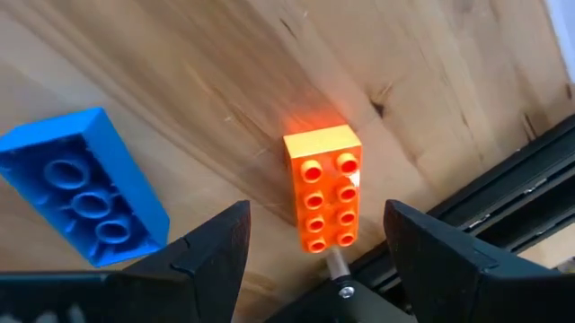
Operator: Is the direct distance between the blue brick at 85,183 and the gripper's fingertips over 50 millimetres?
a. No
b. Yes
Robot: b
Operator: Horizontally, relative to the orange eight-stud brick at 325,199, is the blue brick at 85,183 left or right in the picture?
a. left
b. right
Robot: a
